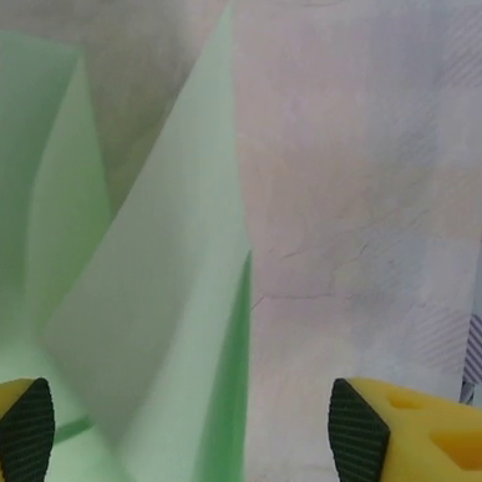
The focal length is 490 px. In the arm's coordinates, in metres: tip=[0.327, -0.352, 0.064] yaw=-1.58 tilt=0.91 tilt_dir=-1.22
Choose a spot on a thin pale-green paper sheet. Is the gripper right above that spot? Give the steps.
Thin pale-green paper sheet: pixel (145, 334)
Spot straight below the gripper: (55, 343)
Gap right in the image: about 0.028 m
Gap up in the image: about -0.006 m
Image right, in the arm's axes = (cos(yaw), sin(yaw)) = (cos(-1.58), sin(-1.58)) = (-0.009, -1.000)
Image up, in the arm's axes = (-sin(yaw), cos(yaw)) = (1.000, -0.009)
Move = gap right * image right + gap up * image up = 0.028 * (-0.009, -1.000) + (-0.006) * (1.000, -0.009) = (-0.006, -0.028) m
New position = tip + move = (0.327, -0.352) + (-0.006, -0.028) = (0.321, -0.380) m
Distance to move = sqrt((-0.006)^2 + (-0.028)^2) = 0.029 m
Lined up (within 0.02 m)? 0.029 >= 0.02, so no
